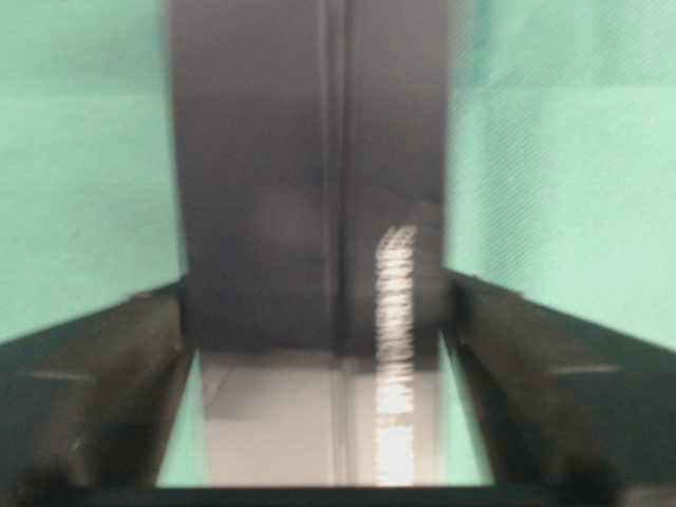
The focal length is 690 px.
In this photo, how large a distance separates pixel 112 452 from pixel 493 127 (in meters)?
0.147

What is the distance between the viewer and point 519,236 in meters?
0.222

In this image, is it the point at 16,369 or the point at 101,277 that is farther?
the point at 101,277

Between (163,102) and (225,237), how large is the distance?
9.7 cm

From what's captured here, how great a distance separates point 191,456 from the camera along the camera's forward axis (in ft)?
0.828

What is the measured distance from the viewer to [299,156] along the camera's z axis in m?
0.131

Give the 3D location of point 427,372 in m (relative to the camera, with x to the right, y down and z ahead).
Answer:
(0.019, 0.023, 0.142)

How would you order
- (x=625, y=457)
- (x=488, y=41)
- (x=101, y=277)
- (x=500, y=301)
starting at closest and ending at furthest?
(x=625, y=457), (x=500, y=301), (x=488, y=41), (x=101, y=277)

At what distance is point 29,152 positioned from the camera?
0.223 metres

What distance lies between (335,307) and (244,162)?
34mm

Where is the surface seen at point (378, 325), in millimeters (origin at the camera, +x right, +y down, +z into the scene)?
(9, 13, 139)

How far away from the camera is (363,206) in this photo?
0.134 metres

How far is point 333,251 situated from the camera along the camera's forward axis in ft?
0.445

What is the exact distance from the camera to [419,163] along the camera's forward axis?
13.2 centimetres

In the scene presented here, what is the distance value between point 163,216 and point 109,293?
35 millimetres

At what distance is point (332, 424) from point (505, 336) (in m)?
0.040

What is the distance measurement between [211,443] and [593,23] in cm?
15.8

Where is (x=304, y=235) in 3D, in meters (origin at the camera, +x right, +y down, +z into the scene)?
(-0.006, -0.005, 0.135)

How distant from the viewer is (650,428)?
8.2cm

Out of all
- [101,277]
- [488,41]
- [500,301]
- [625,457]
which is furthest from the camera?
[101,277]

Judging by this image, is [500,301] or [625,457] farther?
[500,301]

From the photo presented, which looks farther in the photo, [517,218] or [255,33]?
[517,218]

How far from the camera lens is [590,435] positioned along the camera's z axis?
9.8 centimetres
